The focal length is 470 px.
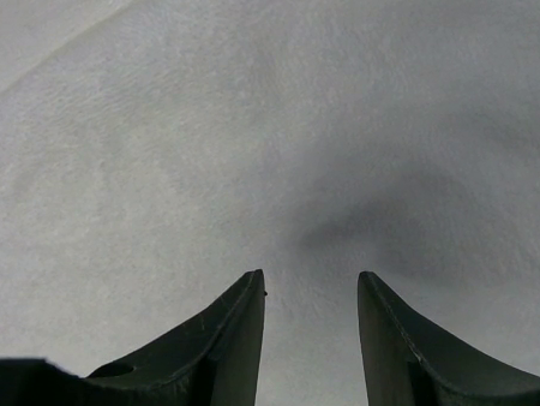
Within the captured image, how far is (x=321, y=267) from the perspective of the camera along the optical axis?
168mm

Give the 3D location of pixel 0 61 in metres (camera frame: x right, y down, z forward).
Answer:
(-0.092, -0.048, 0.173)

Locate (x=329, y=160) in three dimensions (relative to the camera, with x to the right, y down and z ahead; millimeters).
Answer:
(19, -14, 151)

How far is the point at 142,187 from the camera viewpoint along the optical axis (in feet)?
0.582

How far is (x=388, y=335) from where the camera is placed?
91 millimetres

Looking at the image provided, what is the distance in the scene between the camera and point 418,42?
129 millimetres

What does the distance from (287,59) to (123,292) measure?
121mm

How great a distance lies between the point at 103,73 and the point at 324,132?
76mm

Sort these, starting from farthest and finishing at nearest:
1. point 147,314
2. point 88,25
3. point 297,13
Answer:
point 147,314, point 88,25, point 297,13

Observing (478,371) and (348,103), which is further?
(348,103)

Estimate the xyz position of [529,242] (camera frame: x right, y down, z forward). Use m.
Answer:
(0.082, 0.012, 0.141)

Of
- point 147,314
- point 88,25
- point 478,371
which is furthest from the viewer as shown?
point 147,314

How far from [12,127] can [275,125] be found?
0.333 ft

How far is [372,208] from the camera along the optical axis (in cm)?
15.3

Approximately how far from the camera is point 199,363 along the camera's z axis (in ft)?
0.255

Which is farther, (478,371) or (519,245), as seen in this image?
(519,245)

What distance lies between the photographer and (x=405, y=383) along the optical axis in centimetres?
7.1

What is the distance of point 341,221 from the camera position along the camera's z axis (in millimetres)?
158

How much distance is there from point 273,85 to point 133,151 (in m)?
0.058

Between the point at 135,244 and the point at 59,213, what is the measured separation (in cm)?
3.3

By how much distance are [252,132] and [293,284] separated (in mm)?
58

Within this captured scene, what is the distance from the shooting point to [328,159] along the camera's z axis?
0.495ft
